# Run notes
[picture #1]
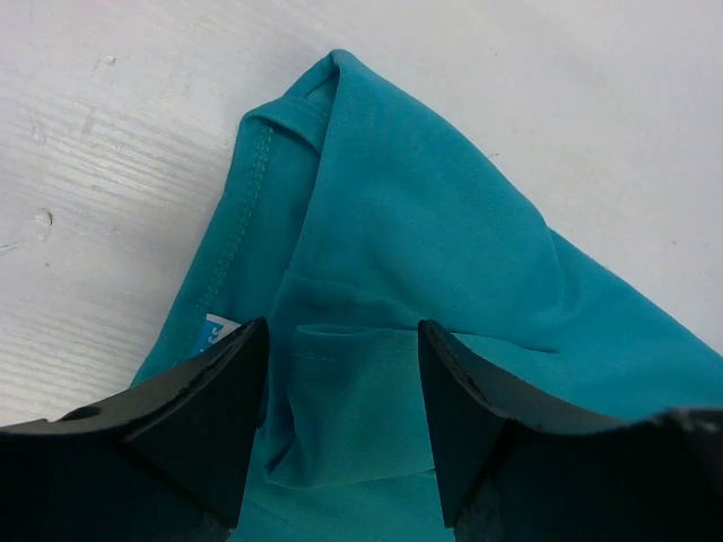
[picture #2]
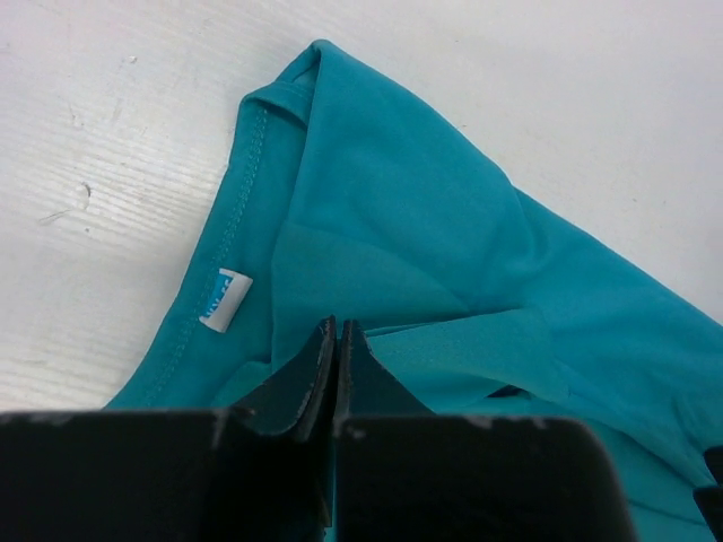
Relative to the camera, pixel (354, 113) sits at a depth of 18.4 cm.
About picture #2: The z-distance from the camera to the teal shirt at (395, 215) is 19.7 cm.
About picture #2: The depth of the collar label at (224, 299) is 18.4 cm.
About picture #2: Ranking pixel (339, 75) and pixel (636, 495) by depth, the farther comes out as pixel (636, 495).
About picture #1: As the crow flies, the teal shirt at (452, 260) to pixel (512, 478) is 11.6 cm.
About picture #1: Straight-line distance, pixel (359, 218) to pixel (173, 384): 8.7 cm.
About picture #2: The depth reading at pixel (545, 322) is 22.4 cm.
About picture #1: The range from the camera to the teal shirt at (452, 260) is 17.1 cm.
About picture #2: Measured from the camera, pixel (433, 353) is 19.3 cm away.
